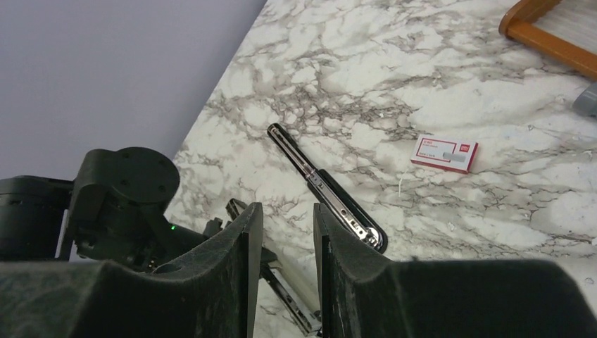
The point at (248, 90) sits 67.4 centimeters from the camera.
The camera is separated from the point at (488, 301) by 3.1 centimeters.
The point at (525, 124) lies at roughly 35.1 centimeters from the camera.
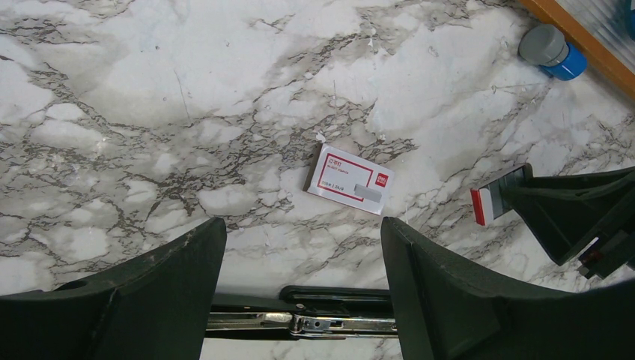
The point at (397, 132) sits 27.7 centimeters from the camera.
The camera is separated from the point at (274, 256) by 25.1 centimeters.
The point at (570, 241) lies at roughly 26.1 centimeters from the camera.
